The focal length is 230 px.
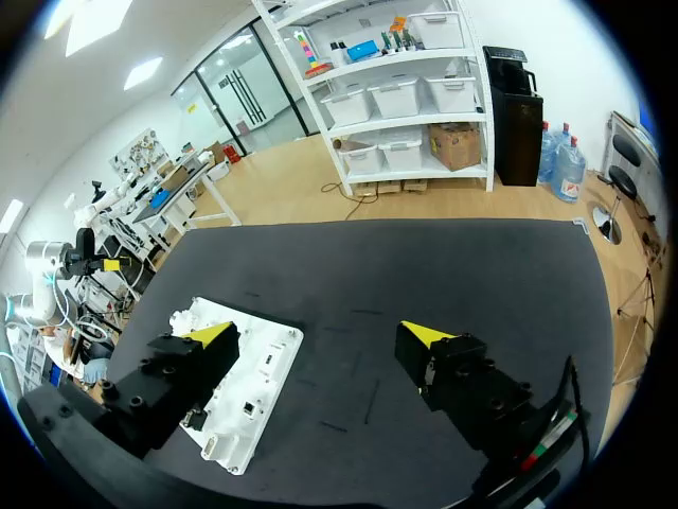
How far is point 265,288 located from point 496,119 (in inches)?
60.22

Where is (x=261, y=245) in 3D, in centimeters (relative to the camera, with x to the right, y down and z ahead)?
(-15.0, -0.7, 49.3)

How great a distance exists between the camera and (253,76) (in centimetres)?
250.2

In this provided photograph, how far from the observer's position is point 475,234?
0.294 m

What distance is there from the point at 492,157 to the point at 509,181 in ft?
0.822

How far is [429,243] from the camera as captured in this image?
12.72 inches

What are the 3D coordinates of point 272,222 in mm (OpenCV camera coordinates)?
(-474, -231, 1904)

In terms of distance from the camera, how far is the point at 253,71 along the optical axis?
2.428 meters

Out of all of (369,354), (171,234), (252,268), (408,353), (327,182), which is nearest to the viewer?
(408,353)

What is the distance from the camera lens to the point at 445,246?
0.306 metres

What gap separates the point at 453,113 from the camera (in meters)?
0.962

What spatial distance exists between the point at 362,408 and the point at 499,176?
171.6 centimetres

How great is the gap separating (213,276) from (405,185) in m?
1.406

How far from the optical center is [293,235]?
0.469 meters

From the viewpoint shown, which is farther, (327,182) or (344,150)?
(327,182)

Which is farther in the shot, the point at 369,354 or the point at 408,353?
the point at 369,354

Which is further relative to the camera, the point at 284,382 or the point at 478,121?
the point at 478,121

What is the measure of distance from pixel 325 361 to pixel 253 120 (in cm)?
384.6

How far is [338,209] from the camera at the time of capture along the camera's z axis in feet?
5.519

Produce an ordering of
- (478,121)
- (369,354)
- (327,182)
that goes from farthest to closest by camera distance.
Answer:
(327,182)
(478,121)
(369,354)

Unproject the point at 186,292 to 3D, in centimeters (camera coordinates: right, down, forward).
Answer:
(-36.3, 11.2, 49.1)

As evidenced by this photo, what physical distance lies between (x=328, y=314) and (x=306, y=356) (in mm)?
69

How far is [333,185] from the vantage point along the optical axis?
6.369 feet
